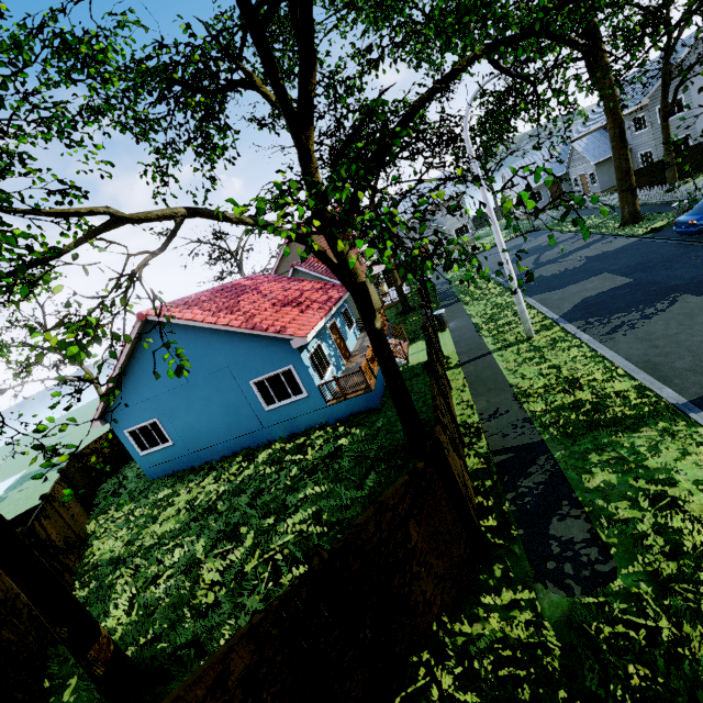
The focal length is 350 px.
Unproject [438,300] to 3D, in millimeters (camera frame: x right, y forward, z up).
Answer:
(6273, 25250, 3669)

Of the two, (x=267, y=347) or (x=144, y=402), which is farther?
(x=144, y=402)

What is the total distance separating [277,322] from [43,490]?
24526 millimetres

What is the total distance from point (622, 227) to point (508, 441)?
2108cm

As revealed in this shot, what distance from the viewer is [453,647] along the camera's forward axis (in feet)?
17.1

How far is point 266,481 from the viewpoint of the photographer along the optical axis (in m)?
12.6

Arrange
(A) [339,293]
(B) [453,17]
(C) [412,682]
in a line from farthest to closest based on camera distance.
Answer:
(A) [339,293]
(B) [453,17]
(C) [412,682]

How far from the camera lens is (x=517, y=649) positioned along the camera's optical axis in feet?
16.5

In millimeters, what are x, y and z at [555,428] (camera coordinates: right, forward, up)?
(4982, 8594, -1893)

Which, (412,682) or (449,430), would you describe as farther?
(449,430)

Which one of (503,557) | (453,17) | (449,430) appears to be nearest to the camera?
(503,557)

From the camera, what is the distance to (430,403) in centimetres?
1223

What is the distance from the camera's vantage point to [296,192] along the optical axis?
180 inches

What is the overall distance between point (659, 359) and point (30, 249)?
12947mm

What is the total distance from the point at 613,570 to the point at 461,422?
530cm

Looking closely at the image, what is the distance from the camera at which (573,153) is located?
37406 mm

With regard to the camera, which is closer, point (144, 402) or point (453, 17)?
point (453, 17)

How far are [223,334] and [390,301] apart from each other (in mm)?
19481

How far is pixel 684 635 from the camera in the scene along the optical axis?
170 inches

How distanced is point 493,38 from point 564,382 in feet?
27.1

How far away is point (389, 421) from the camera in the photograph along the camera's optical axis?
12242mm

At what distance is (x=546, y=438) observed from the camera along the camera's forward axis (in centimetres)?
841

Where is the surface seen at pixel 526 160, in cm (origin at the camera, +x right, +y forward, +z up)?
(2207, 4428, 2401)
